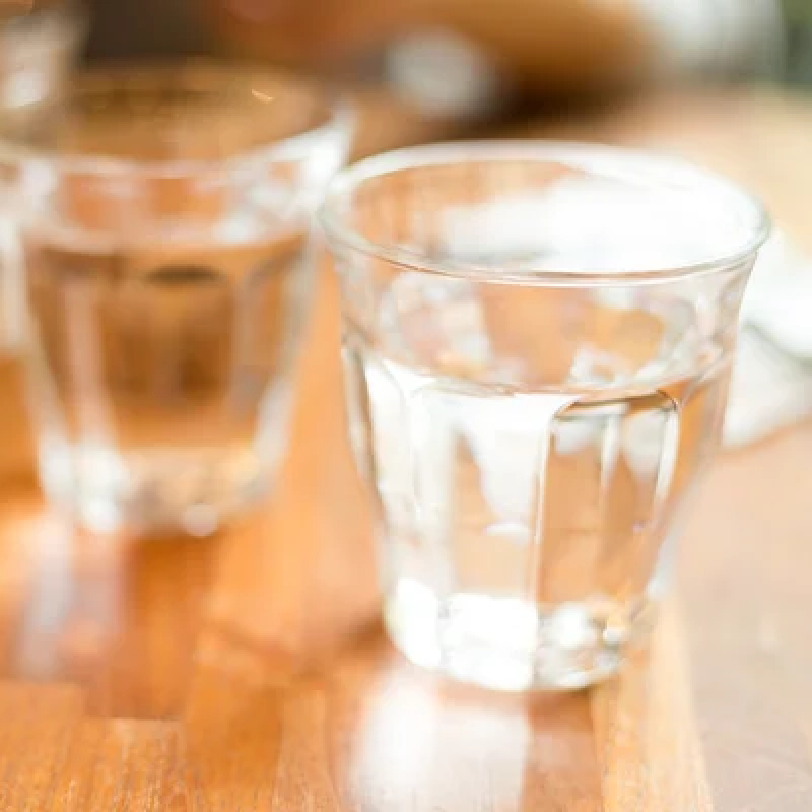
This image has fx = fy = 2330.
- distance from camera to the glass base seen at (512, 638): 42.6 cm
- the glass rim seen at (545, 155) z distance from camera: 46.5 cm
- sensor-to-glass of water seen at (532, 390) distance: 41.4 cm
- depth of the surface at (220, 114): 52.2 cm
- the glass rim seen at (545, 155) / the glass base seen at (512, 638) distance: 10.1 cm
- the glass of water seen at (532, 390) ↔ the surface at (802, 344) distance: 14.7 cm
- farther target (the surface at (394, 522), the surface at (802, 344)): the surface at (802, 344)
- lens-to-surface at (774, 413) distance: 51.6 cm
